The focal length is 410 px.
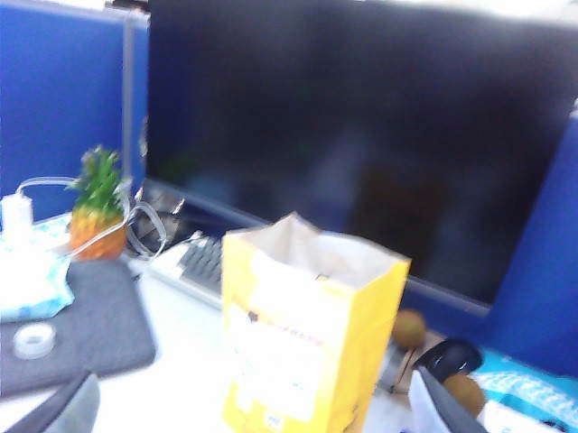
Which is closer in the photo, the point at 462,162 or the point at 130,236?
the point at 462,162

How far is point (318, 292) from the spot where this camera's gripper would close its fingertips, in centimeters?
26.4

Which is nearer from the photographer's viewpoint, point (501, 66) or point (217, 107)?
point (501, 66)

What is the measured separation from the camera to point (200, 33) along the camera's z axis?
638 mm

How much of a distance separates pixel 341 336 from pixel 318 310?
31mm

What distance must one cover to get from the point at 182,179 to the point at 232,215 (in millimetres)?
116

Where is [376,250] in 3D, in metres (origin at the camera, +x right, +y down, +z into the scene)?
(0.084, 0.036, 0.422)

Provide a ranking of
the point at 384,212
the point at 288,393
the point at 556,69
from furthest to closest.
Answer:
the point at 384,212
the point at 556,69
the point at 288,393

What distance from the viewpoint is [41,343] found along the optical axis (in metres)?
0.545

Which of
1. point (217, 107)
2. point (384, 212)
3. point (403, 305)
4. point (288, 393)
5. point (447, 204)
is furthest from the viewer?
point (403, 305)

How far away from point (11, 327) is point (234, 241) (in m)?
0.404

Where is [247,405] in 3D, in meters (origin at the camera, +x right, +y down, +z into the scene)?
(-0.052, 0.210, 0.455)

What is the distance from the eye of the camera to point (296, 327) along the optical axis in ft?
1.258

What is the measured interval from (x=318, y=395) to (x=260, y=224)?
334mm

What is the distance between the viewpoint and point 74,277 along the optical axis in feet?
2.332

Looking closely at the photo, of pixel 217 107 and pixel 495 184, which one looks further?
pixel 217 107

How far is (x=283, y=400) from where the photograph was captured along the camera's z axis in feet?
1.383

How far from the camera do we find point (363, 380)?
1.423 feet

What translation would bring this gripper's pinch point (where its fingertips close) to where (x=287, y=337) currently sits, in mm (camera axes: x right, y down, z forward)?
(3, 81, 298)

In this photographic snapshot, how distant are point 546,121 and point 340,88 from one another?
251 millimetres

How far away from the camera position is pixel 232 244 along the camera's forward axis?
16.13 inches

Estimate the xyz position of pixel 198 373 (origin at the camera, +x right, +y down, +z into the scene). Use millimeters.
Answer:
(-139, 229, 598)

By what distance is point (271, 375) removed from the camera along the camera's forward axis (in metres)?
0.420

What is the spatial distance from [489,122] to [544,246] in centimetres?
23.8

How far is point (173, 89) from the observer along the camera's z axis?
27.09 inches

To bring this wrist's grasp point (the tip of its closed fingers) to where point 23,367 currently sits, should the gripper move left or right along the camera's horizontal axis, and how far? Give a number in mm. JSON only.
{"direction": "left", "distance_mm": 335}

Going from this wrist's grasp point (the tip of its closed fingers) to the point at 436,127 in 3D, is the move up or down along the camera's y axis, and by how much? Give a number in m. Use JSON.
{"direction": "up", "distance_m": 0.147}
